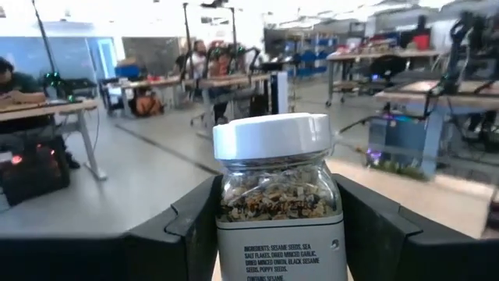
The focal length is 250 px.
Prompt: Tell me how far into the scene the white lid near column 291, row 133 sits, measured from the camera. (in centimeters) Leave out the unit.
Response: 8.1

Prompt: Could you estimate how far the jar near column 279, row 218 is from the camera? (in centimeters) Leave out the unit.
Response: 8.1

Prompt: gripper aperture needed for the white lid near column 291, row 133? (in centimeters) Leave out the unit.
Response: 1.3

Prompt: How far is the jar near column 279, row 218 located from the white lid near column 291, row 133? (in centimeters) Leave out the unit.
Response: 2.7

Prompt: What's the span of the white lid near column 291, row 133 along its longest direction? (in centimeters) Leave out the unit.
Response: 4.1

